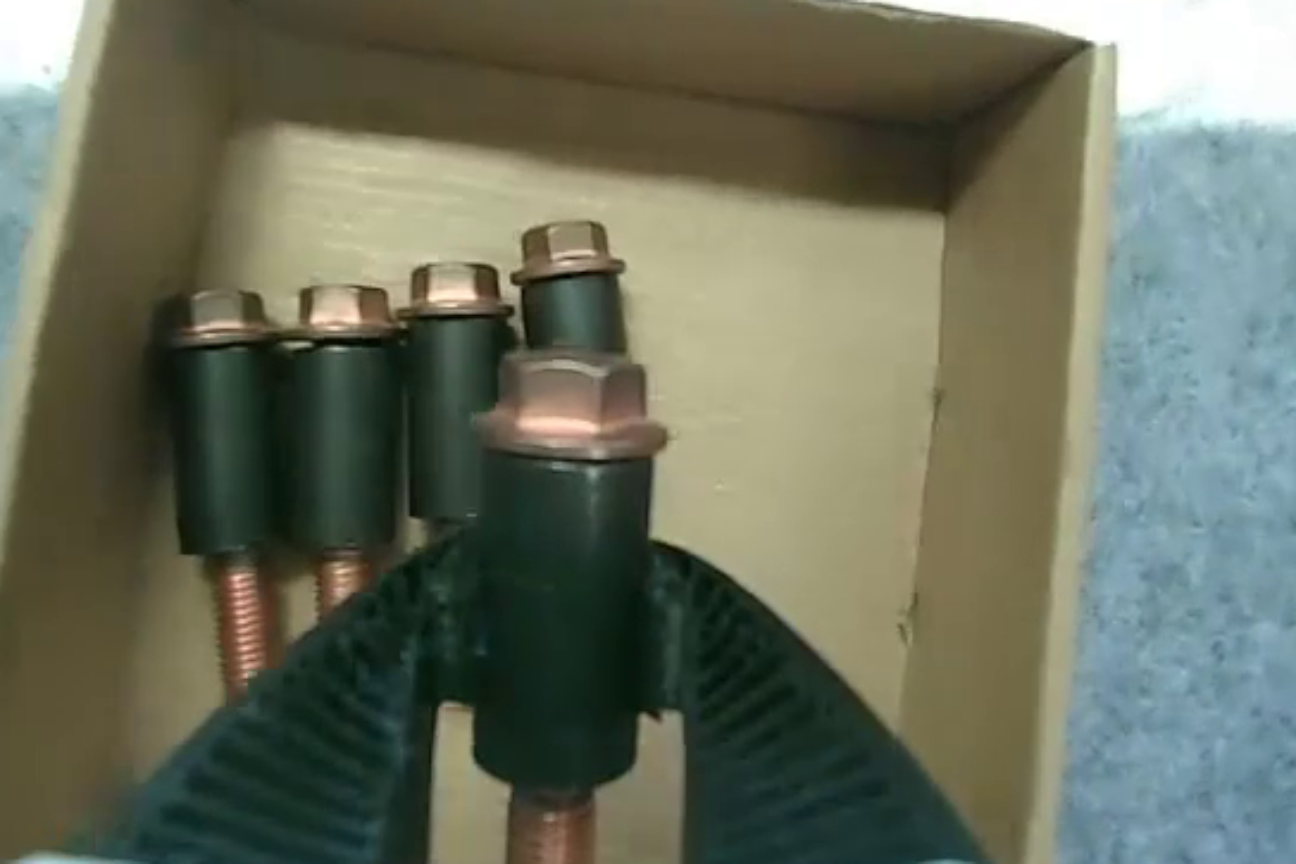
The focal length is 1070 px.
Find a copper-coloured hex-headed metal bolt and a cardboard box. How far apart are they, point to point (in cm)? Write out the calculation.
Copper-coloured hex-headed metal bolt: pixel (213, 334), depth: about 17.9 cm
Cardboard box: pixel (846, 196), depth: about 21.1 cm
Difference across the image: about 11.5 cm
Depth difference = 21.1 - 17.9 = 3.2 cm
Total distance = sqrt(difference across the image^2 + depth difference^2) = sqrt(11.5^2 + 3.2^2) = 11.9 cm
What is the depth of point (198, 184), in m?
0.19
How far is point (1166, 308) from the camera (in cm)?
21.7
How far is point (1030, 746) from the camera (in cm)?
15.8
